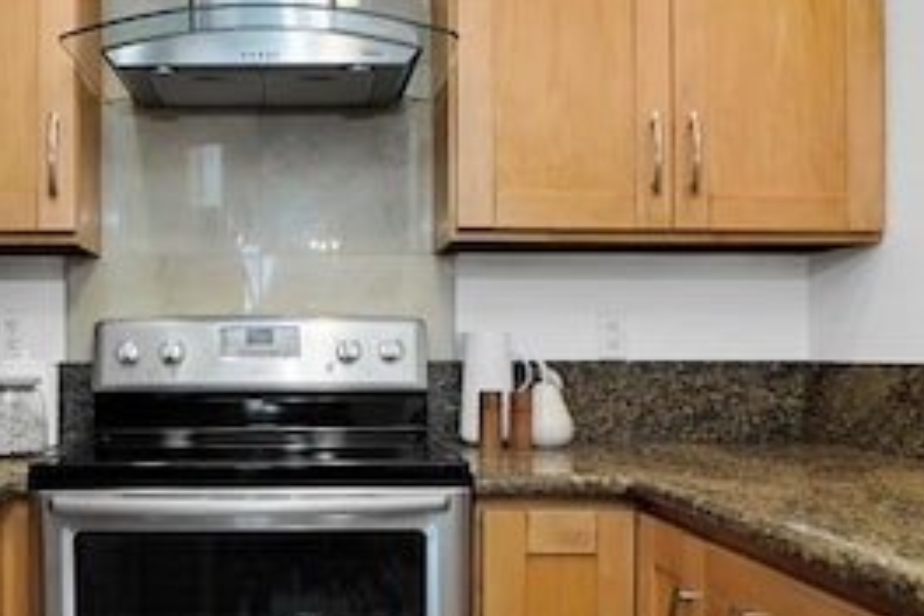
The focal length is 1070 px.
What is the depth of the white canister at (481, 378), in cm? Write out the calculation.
Edge pixels: (479, 330), (476, 444)
True span: about 25.3 cm
Apparent span = sqrt((479 - 476)^2 + (444 - 330)^2) = 114 px
Distance = focal length * true span / apparent span = 1070 * 25.3 / 114 = 237.5 cm
